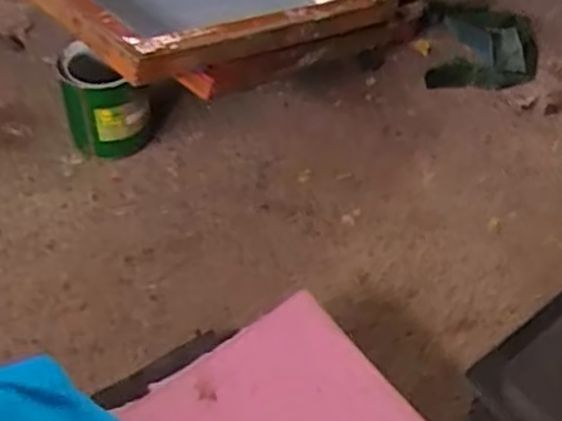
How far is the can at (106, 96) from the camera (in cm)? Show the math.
Opposite edges: (83, 45), (83, 155)
Physical size ≈ 14.6 cm
Apparent size = 155 - 45 = 110 px
Focal length ≈ 780 px
Distance = focal length * physical size / apparent size = 780 * 14.6 / 110 = 103.5 cm
